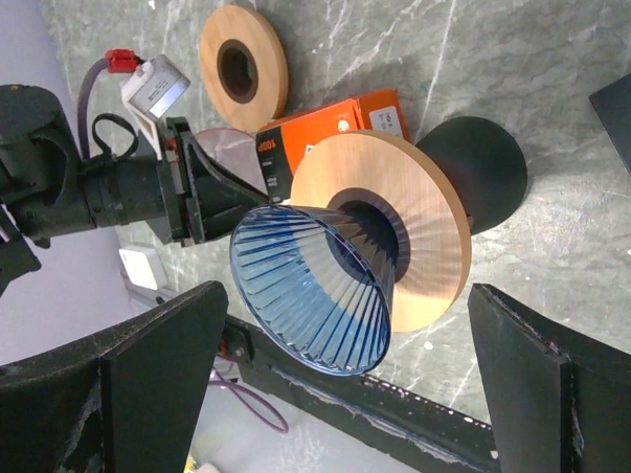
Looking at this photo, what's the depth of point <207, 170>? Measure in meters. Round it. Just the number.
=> 0.40
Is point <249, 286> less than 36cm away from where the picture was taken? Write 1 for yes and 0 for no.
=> 1
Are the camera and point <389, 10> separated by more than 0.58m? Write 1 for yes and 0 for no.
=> 0
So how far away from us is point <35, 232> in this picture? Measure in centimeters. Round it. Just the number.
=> 38
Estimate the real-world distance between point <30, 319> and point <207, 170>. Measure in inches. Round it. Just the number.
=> 25
